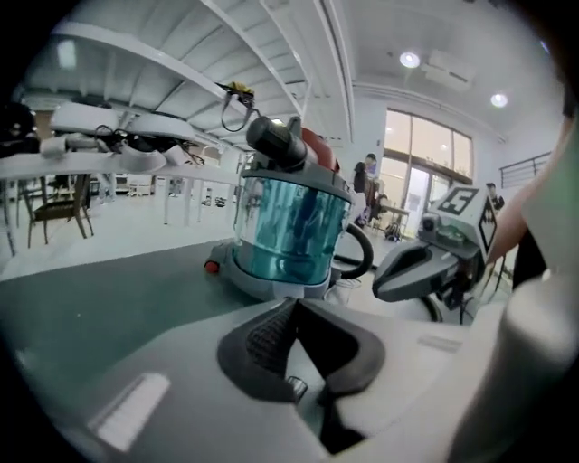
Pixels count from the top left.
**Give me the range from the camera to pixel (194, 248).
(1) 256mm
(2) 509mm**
2

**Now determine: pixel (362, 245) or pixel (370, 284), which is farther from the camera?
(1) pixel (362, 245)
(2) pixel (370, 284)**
2

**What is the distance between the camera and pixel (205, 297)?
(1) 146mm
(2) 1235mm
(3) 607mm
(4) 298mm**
4

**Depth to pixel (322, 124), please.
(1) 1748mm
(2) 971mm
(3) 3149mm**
3

